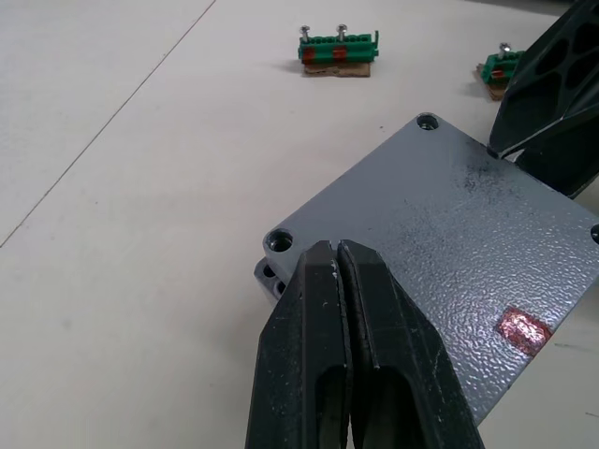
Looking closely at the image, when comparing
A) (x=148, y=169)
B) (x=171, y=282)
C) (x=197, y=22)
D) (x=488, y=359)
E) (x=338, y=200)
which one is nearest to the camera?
(x=488, y=359)

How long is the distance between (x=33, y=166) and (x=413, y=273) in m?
0.224

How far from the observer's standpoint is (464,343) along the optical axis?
0.308 feet

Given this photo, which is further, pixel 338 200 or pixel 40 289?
pixel 40 289

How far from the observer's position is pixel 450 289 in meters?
0.102

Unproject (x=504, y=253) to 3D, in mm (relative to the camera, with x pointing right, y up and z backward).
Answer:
(59, -9, -106)

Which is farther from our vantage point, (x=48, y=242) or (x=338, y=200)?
(x=48, y=242)

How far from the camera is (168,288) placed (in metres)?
0.165

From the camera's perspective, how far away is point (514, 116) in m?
0.125

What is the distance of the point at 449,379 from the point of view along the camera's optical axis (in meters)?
0.058

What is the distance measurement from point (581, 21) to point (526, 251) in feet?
0.224

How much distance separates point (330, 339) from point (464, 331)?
0.051 metres

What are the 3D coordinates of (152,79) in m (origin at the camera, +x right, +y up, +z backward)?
(-0.100, 0.096, -0.248)

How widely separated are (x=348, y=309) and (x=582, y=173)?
4.16 inches

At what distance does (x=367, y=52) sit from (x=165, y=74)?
0.135 m

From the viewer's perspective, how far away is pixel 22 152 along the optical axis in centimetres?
22.2

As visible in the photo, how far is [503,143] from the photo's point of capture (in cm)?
12.4

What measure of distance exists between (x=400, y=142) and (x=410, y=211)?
30 millimetres

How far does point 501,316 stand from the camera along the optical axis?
0.097 meters

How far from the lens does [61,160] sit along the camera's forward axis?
0.706ft

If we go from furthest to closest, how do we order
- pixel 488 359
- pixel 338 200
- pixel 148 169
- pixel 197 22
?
1. pixel 197 22
2. pixel 148 169
3. pixel 338 200
4. pixel 488 359

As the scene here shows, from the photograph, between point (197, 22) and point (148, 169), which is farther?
point (197, 22)

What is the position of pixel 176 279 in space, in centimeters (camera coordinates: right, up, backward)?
(-5.6, -2.6, -16.7)
